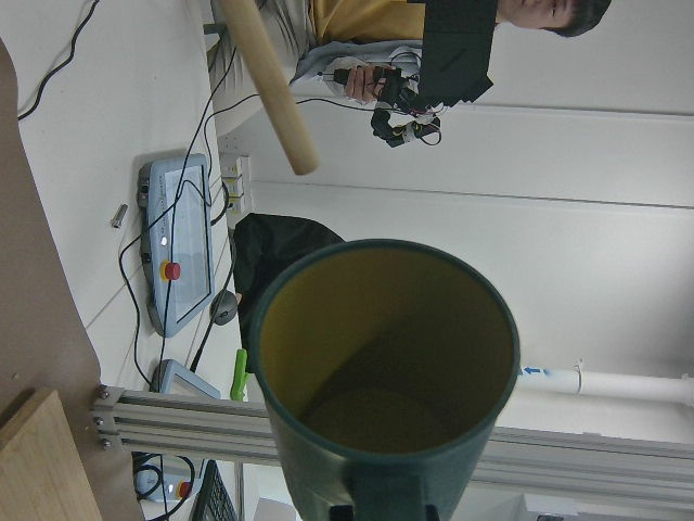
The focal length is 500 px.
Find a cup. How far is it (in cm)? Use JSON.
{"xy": [384, 344], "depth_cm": 19.3}
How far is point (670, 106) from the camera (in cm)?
210.8
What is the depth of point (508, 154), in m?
2.301
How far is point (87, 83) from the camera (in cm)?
63.9
